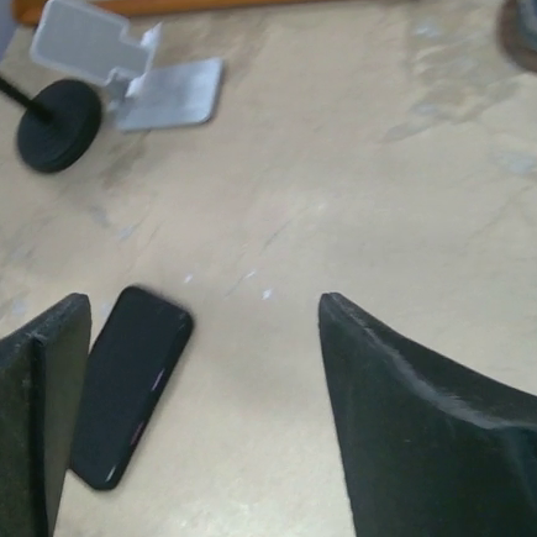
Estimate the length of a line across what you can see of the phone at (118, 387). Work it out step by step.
Real span ≈ 15.0 cm
Edge pixels: (77, 475), (162, 298)
Span in pixels = √((162 - 77)² + (475 - 298)²) = 196 px
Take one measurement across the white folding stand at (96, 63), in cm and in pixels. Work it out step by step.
Real span ≈ 16.1 cm
Edge pixels: (32, 43), (216, 102)
Span in pixels = √((216 - 32)² + (102 - 43)²) = 193 px
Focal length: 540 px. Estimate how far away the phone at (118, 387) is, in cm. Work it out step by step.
Depth = focal length · real span / span in pixels = 540 · 15.0 / 196 = 41.3 cm
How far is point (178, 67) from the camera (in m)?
0.51
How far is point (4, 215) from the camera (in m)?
0.58
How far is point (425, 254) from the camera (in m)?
0.35
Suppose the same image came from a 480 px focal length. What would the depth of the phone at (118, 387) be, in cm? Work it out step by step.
Depth = focal length · real span / span in pixels = 480 · 15.0 / 196 = 36.7 cm
